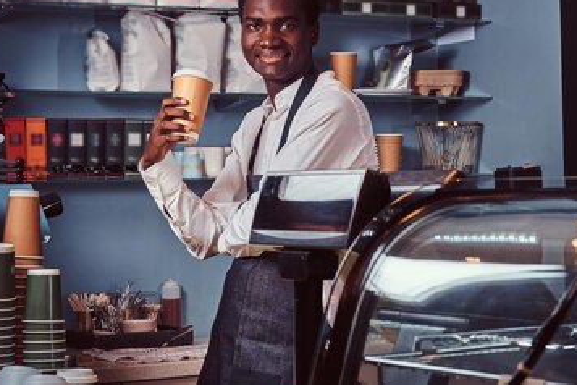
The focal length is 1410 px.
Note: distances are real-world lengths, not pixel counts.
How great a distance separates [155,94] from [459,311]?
4489 millimetres

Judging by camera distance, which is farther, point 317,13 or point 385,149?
point 385,149

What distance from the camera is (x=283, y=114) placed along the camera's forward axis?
3.83 meters

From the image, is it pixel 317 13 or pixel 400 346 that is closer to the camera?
pixel 400 346

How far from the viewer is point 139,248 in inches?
242

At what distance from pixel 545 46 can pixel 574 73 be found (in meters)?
0.18

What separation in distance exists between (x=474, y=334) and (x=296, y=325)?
26cm

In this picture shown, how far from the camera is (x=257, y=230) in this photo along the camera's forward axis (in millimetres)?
1733

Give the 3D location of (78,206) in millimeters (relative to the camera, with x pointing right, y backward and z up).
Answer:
(-891, -6014, -58)

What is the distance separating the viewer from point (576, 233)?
60.8 inches

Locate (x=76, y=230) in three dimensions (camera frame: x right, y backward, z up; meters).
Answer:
(-0.90, -6.01, -0.16)

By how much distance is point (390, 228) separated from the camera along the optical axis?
1600mm

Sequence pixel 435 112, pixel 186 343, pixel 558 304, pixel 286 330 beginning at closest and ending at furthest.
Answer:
pixel 558 304
pixel 286 330
pixel 186 343
pixel 435 112

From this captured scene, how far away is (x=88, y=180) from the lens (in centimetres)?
585

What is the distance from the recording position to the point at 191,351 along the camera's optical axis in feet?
17.6

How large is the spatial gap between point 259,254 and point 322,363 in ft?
6.64

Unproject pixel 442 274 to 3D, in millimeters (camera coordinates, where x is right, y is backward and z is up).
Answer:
(173, -1585, -92)

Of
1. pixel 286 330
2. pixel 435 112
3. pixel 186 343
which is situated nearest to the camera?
pixel 286 330

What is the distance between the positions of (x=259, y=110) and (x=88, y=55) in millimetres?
2066

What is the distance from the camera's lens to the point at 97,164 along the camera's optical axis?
5.71 m

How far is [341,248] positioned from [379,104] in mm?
5008

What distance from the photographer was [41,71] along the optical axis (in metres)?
5.94

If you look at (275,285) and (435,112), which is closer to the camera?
(275,285)
